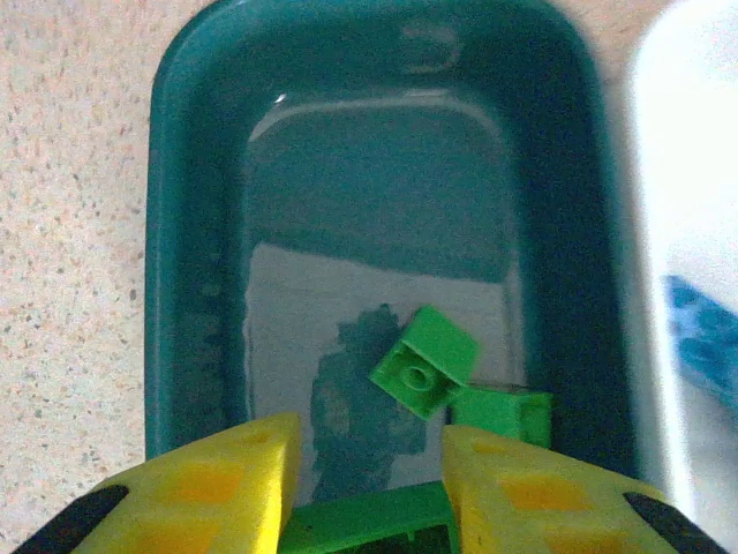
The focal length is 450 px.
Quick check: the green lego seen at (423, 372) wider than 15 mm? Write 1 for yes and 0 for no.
1

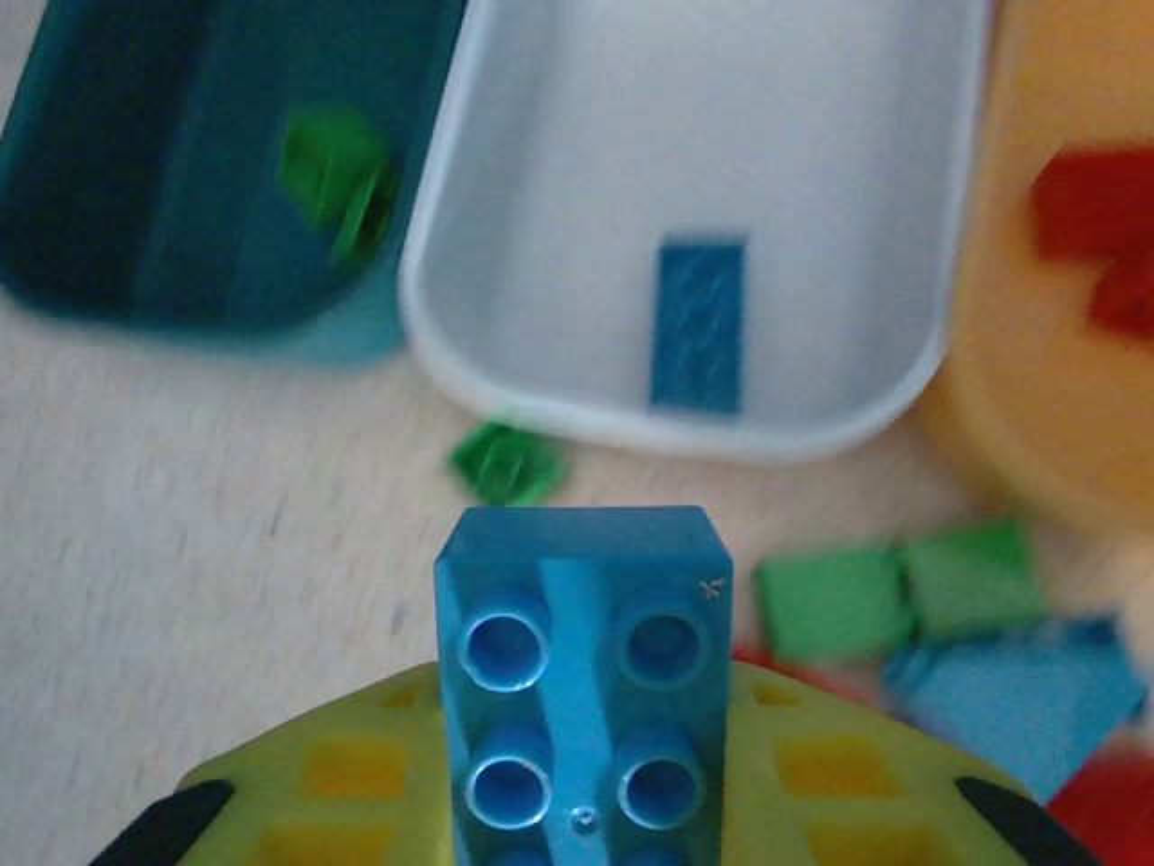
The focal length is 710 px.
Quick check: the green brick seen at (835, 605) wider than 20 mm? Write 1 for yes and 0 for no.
1

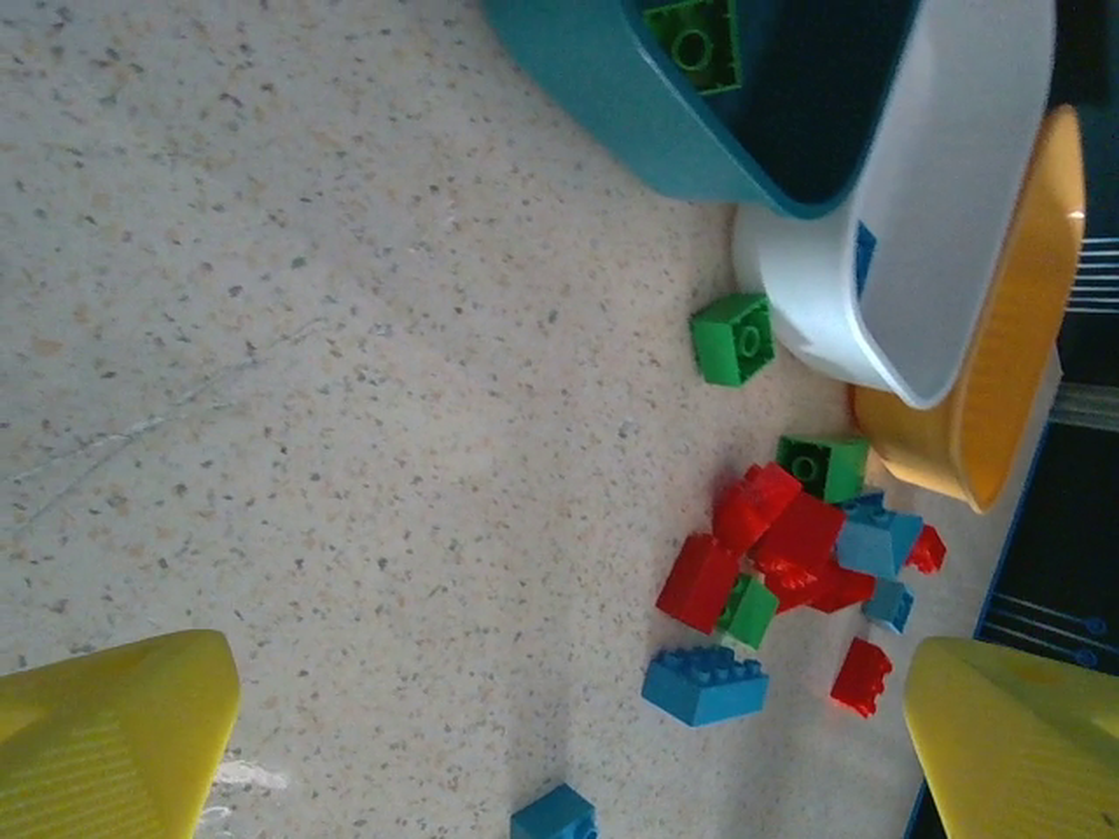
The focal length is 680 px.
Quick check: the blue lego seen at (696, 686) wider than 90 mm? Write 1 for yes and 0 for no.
0

